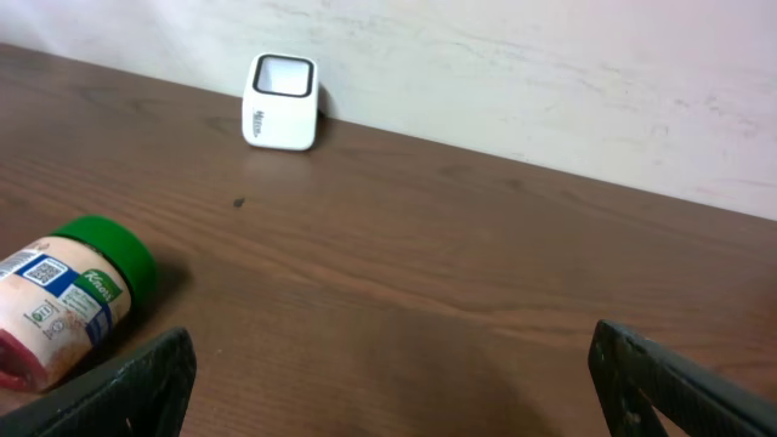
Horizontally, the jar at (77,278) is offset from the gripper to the left.
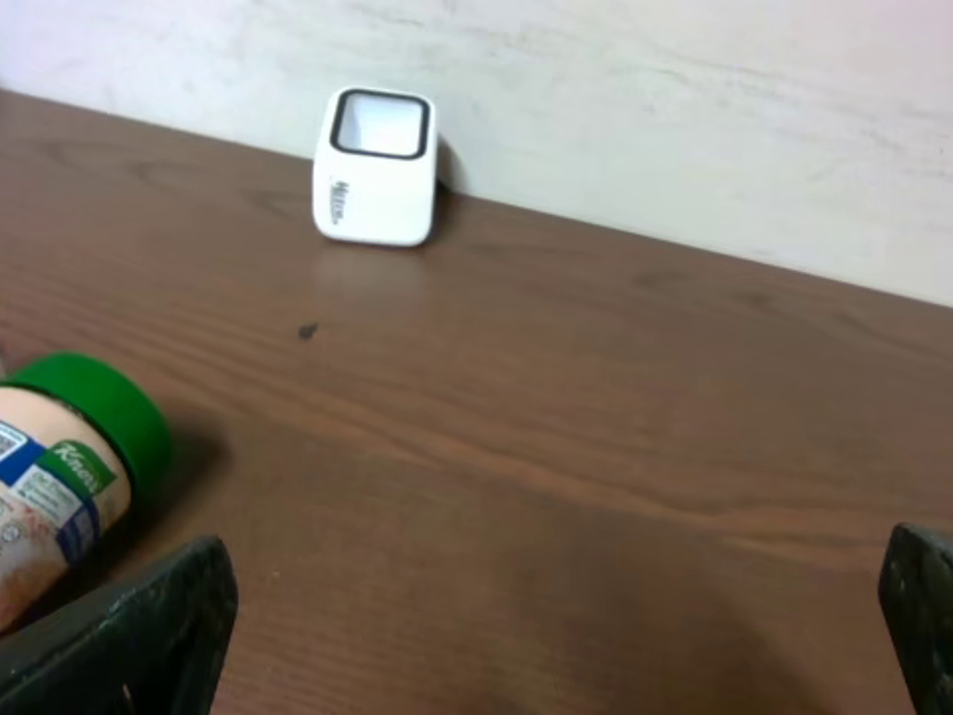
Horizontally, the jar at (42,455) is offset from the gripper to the left.
